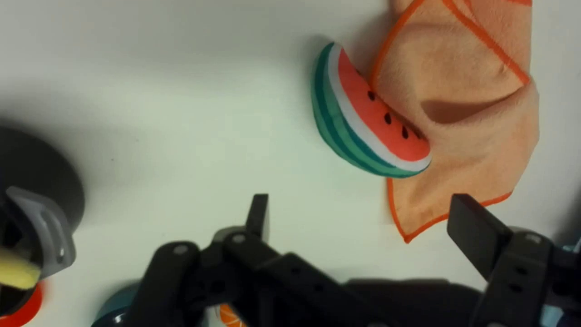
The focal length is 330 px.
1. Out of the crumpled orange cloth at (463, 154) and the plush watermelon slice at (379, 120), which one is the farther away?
The crumpled orange cloth.
